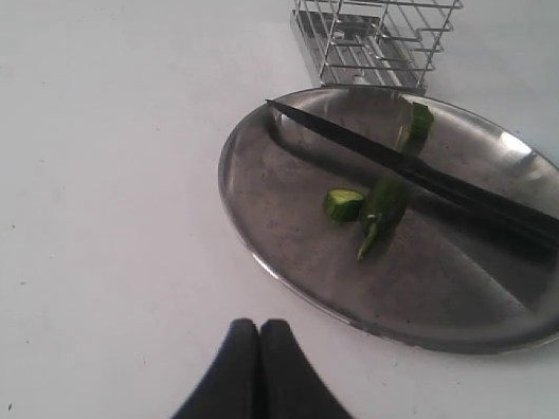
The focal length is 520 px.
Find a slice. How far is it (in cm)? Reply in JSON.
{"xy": [342, 204], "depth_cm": 34.2}
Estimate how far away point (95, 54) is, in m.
0.472
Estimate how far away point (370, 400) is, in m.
0.251
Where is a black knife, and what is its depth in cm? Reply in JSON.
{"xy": [421, 177], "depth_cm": 35.2}
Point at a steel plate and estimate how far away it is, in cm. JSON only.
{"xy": [443, 305], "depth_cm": 29.8}
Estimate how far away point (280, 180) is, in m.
0.362
